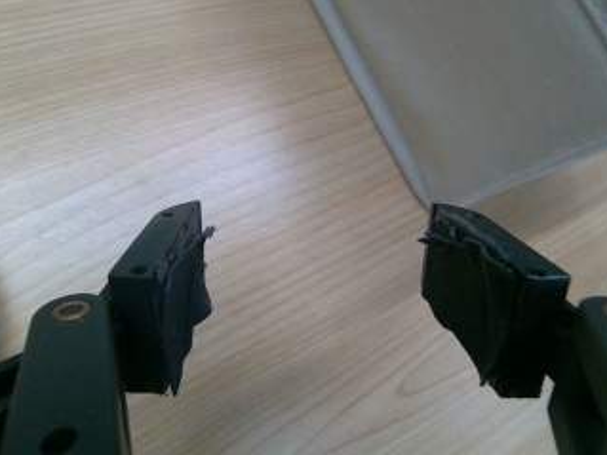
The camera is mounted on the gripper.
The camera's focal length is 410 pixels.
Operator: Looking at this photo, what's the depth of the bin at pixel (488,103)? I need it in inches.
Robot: 5.5
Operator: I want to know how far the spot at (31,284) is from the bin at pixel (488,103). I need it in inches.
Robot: 6.4
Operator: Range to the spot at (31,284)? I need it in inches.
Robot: 5.1
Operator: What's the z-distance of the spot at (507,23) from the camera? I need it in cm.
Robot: 12.2
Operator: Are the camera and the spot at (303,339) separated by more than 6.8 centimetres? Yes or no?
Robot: yes
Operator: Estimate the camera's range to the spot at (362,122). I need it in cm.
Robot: 18.9
